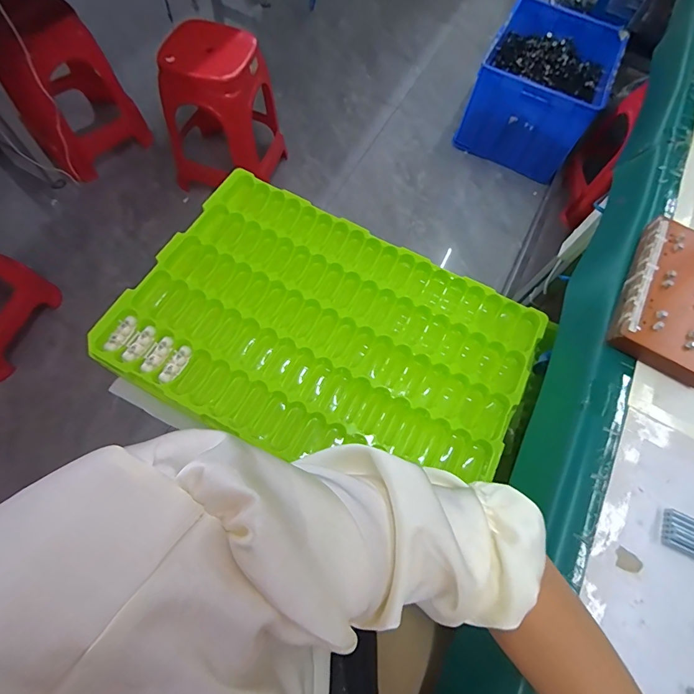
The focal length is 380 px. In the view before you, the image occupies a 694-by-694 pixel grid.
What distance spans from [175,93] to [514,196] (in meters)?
1.372

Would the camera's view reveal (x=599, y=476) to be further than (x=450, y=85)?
No

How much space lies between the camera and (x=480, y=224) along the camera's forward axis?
1.634 m

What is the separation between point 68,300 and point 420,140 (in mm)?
1650

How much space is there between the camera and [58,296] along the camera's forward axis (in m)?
1.380

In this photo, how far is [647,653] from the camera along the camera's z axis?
353mm

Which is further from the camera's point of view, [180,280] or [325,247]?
[325,247]

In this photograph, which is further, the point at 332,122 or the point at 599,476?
the point at 332,122

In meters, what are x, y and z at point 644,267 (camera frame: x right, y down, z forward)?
(0.383, -0.102, 0.492)

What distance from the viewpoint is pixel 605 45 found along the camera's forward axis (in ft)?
5.696

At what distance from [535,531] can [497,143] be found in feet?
6.091

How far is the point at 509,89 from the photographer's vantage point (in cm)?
155.3

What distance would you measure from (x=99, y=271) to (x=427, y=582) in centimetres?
164.1

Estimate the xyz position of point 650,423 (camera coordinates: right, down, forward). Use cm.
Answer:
(34.9, 8.8, 43.9)

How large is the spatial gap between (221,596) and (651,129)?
0.963m

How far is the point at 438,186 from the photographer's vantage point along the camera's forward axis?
173.1cm

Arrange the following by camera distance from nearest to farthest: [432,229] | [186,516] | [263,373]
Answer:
[186,516], [263,373], [432,229]

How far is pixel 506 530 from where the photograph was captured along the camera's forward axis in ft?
0.833

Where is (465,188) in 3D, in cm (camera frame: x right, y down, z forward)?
(53.2, -71.4, 171.8)

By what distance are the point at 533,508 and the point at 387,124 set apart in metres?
2.049

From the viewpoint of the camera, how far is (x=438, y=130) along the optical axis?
1871 millimetres

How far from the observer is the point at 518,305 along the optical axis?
616mm

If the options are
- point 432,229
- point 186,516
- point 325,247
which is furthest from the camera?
point 432,229
